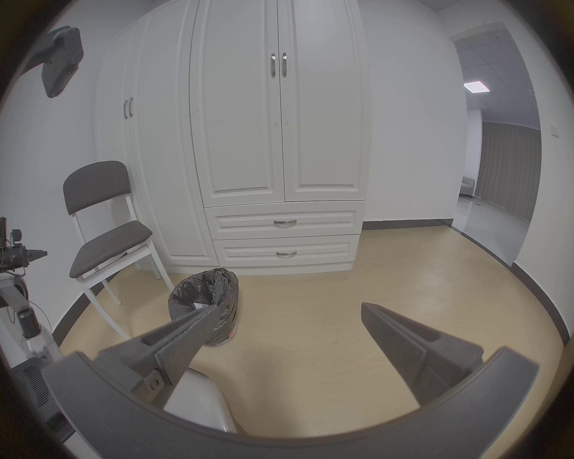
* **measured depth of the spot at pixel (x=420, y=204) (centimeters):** 126
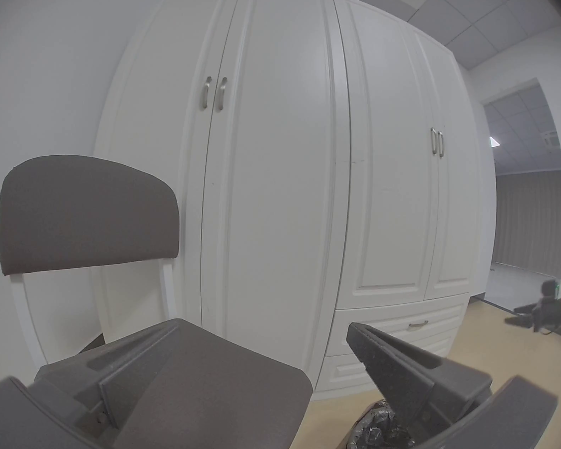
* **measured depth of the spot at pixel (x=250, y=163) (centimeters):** 47
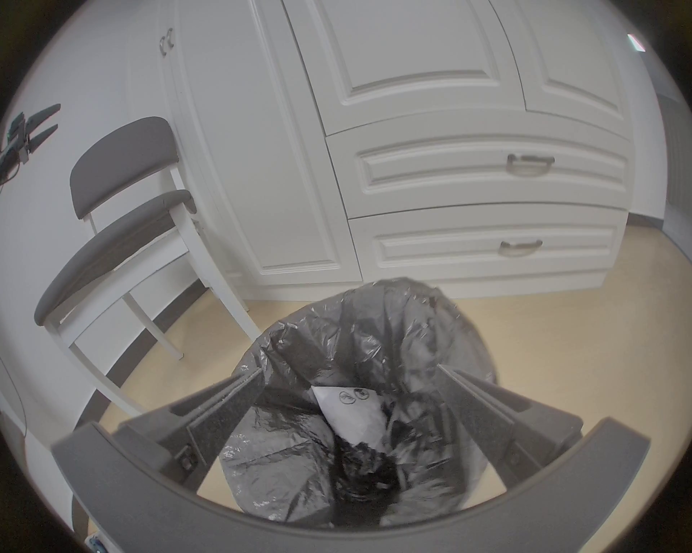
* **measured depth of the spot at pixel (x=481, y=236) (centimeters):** 35
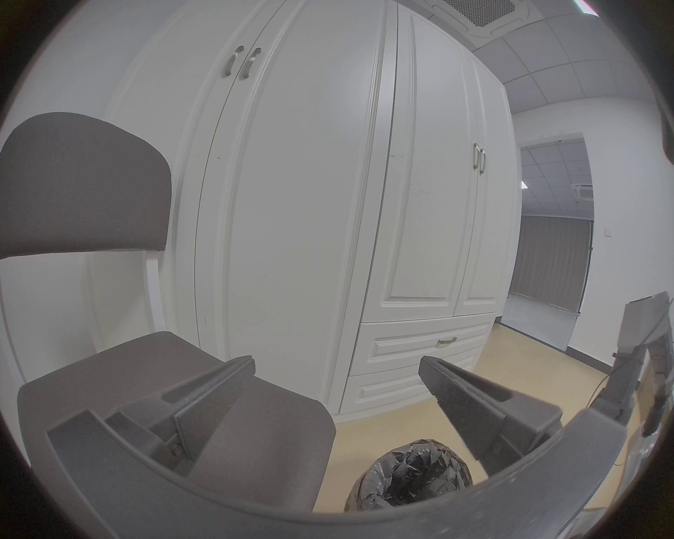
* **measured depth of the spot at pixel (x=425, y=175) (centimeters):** 44
